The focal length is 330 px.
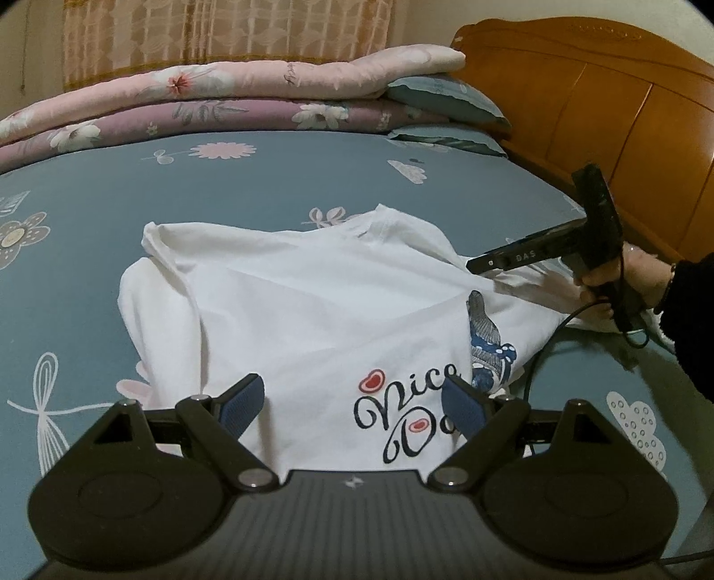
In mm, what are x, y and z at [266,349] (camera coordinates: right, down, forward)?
(-60, 34, 223)

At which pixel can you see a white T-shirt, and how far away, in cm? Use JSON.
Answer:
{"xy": [312, 304], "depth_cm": 26.6}

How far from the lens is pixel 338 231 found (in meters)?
0.39

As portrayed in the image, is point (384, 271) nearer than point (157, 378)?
No

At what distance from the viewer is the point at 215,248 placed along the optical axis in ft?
0.99

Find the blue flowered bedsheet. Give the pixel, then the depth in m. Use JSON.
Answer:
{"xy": [290, 178], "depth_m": 0.536}

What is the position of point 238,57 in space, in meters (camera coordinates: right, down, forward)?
(-0.776, -1.625, 1.701)

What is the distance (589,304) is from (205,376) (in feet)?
1.18

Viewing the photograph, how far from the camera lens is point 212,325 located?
0.754 feet

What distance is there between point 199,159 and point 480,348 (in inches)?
24.83

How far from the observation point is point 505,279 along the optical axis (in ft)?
1.14

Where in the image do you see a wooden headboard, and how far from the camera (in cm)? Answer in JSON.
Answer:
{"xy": [602, 111], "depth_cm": 63.3}

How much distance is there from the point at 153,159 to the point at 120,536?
75.1 centimetres

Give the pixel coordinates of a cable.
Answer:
[550,340]

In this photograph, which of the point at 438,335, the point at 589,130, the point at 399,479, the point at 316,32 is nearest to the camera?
the point at 399,479

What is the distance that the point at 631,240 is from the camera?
0.61 meters

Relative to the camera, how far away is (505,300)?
259 mm

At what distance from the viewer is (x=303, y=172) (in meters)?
0.56

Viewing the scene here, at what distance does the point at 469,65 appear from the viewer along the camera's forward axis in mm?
1175

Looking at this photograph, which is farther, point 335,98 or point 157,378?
point 335,98

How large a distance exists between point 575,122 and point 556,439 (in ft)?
3.48
